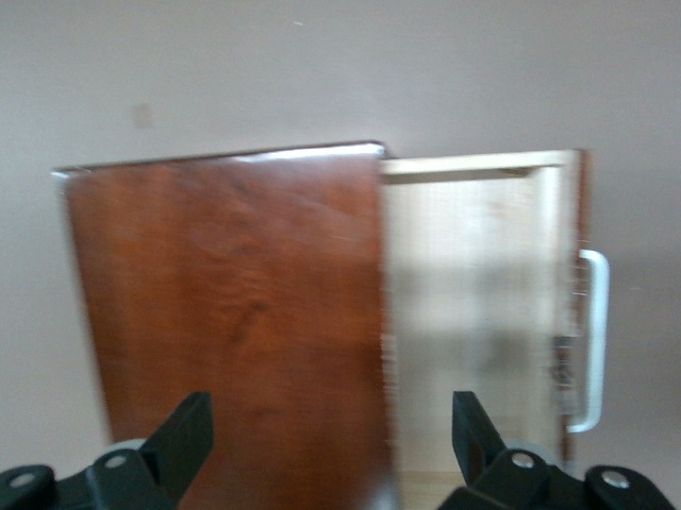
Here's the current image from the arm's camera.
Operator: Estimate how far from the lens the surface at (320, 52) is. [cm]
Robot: I'd say 47.6 cm.
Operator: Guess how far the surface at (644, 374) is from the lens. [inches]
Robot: Around 19.1 in.
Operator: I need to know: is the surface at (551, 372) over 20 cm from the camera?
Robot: Yes
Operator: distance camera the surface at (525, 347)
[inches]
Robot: About 14.9 in from the camera.
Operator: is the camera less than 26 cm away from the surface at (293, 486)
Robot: No
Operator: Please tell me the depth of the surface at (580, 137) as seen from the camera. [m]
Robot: Roughly 0.449 m from the viewpoint.
